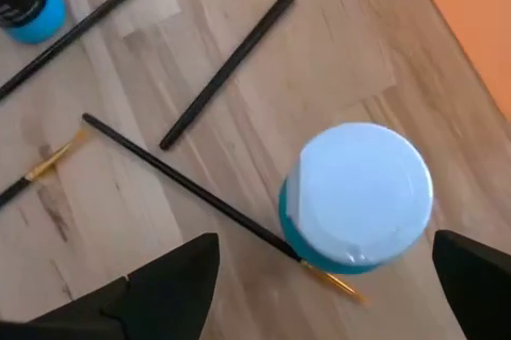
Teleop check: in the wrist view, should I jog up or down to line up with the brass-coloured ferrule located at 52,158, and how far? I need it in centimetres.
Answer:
up 0.9 cm
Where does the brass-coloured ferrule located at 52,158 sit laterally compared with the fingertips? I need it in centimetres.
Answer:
left 13.0 cm
